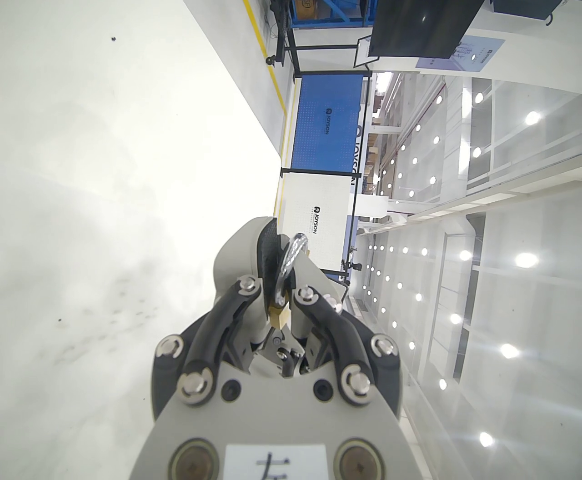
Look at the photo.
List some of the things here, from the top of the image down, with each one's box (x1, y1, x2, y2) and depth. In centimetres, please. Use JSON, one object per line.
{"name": "black monitor", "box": [369, 0, 483, 58], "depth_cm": 172.2}
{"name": "blue partition panel", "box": [291, 74, 363, 172], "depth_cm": 311.7}
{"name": "white partition panel", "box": [279, 173, 351, 270], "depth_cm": 317.6}
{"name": "ceiling light", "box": [500, 344, 520, 359], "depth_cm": 330.1}
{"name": "ceiling light", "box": [479, 432, 494, 447], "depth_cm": 339.6}

